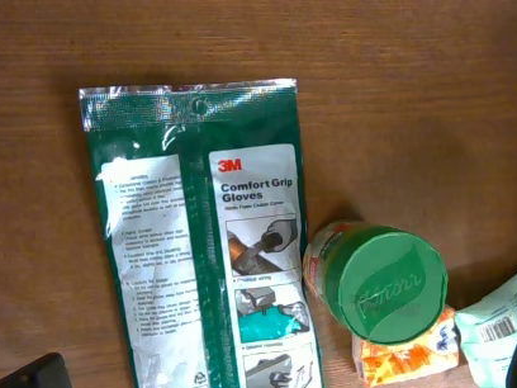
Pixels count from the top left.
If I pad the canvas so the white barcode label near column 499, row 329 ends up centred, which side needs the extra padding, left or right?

right

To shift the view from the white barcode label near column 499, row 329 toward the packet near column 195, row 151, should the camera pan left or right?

left

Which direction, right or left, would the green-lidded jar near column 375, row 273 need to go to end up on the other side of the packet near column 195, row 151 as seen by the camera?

left

